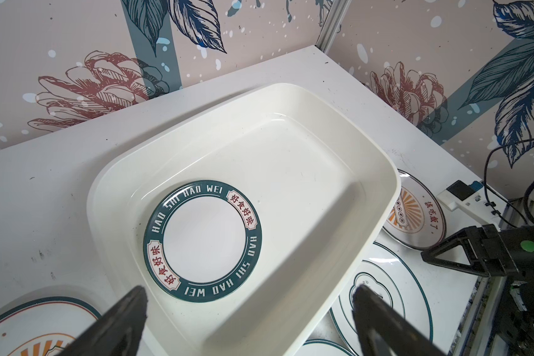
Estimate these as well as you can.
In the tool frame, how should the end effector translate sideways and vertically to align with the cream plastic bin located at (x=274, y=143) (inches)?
The gripper should go 2.5 inches right and 2.7 inches down.
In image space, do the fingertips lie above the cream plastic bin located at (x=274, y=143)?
No.
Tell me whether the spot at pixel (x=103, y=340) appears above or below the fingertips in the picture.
In the picture, the spot at pixel (x=103, y=340) is below the fingertips.
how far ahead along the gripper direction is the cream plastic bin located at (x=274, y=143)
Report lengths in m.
The cream plastic bin located at (x=274, y=143): 0.399 meters.
